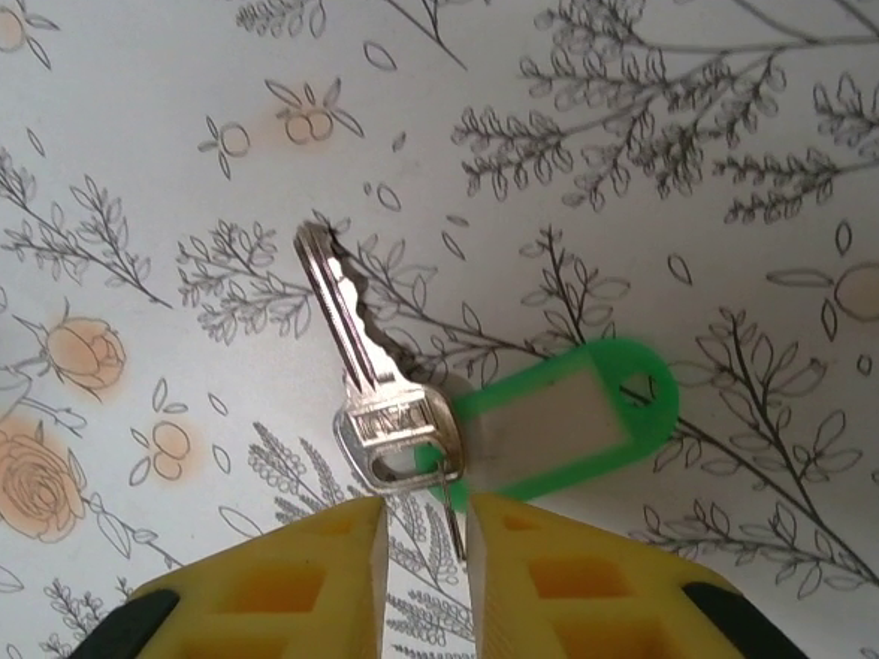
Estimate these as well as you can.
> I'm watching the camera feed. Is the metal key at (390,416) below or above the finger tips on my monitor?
above
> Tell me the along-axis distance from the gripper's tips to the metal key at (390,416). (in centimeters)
2 centimeters
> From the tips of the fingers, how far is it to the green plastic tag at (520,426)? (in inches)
1 inch
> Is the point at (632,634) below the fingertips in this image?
yes
